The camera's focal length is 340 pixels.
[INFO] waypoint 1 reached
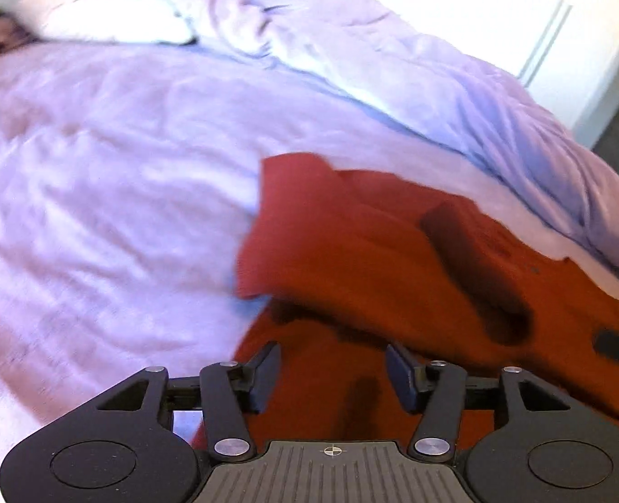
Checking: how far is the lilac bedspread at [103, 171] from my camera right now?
about 24.4 centimeters
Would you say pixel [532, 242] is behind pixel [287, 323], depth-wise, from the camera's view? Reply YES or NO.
YES
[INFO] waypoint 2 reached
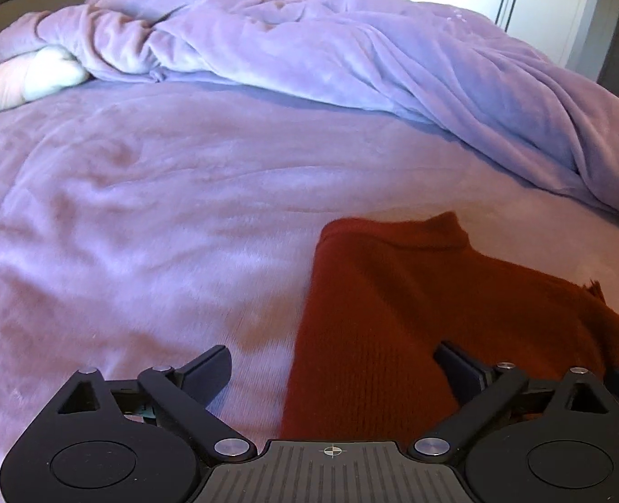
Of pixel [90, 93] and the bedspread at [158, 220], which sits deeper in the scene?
pixel [90, 93]
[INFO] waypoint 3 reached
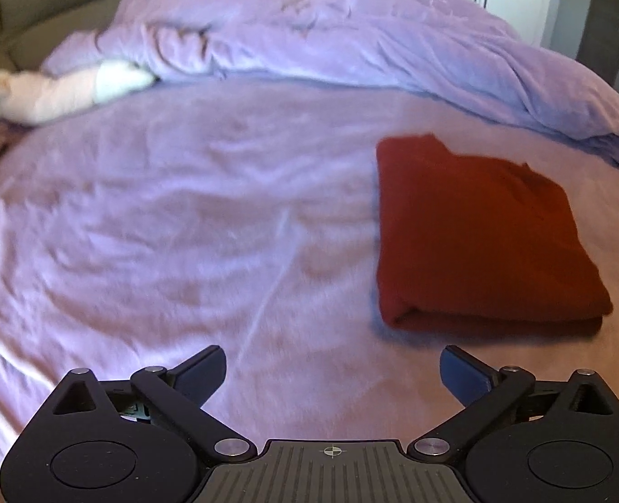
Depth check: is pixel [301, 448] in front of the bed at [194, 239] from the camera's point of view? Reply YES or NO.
YES
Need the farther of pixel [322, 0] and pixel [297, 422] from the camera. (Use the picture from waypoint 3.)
pixel [322, 0]
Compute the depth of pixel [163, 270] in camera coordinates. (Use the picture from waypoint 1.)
about 20.0 centimeters
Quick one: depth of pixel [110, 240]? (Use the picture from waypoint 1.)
about 20.1 centimeters
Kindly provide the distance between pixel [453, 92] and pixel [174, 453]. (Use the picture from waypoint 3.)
about 67.3 centimeters
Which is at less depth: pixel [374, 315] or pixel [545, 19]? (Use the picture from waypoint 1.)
pixel [374, 315]
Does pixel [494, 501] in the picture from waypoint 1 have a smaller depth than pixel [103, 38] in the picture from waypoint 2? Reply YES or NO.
YES
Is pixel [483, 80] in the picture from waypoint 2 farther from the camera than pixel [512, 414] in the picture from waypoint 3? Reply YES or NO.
YES
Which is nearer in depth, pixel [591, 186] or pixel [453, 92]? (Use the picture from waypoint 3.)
pixel [591, 186]
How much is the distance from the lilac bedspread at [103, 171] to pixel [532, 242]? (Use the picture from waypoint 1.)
about 50.5 centimeters
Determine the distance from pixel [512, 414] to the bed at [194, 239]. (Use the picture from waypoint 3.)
about 33.2 centimeters
